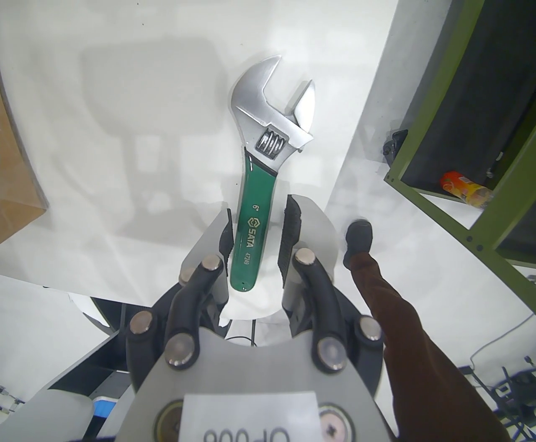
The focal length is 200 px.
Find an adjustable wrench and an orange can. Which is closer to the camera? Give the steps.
Adjustable wrench: at (269, 138), depth ≈ 9.7 cm
Orange can: at (464, 191), depth ≈ 53.7 cm
Depths: 9.7 < 53.7
Answer: adjustable wrench
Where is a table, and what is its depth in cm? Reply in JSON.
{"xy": [124, 124], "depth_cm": 10.7}
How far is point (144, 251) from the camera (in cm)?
15.7
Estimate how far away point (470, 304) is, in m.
1.116
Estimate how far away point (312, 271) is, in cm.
8.0
